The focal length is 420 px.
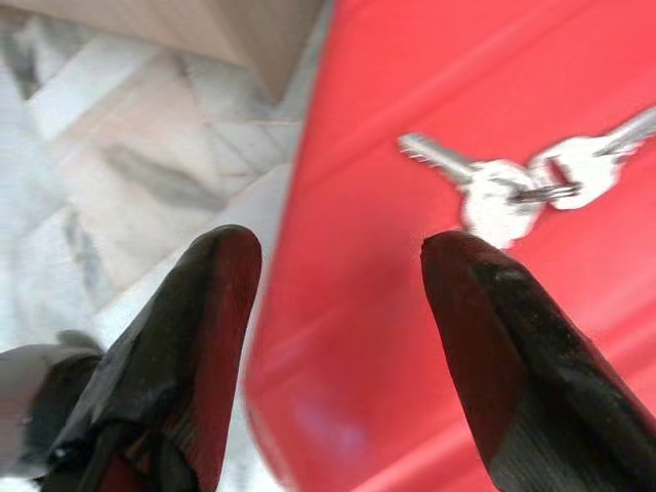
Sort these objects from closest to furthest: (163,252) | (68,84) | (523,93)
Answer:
(523,93), (163,252), (68,84)

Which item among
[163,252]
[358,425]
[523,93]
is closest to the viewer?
[358,425]

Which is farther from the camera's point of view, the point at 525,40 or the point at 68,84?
the point at 68,84

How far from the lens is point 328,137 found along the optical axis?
0.145m

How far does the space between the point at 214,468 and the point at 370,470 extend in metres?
0.053

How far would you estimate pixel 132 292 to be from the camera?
0.646m

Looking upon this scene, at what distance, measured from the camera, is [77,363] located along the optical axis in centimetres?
30.8

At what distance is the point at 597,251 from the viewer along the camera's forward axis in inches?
4.65

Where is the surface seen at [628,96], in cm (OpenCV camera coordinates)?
(9.1, -4.3, 12.2)

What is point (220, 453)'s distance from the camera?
70 millimetres

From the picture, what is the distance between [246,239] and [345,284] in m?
0.042

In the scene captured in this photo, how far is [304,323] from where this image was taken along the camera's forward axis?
0.412ft

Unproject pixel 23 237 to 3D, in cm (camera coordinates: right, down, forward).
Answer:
(-52.3, -0.4, 71.9)

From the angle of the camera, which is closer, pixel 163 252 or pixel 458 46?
pixel 458 46

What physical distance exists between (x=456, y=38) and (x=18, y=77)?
0.952 m

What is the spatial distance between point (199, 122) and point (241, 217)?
0.625 feet

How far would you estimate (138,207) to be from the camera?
2.227 ft

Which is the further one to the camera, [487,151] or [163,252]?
[163,252]

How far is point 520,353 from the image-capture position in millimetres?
59

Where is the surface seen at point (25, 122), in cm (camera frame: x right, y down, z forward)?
(-56.4, -22.1, 78.2)

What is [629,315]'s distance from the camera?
112mm

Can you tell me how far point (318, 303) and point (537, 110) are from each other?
0.091 m

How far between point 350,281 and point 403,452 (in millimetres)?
50
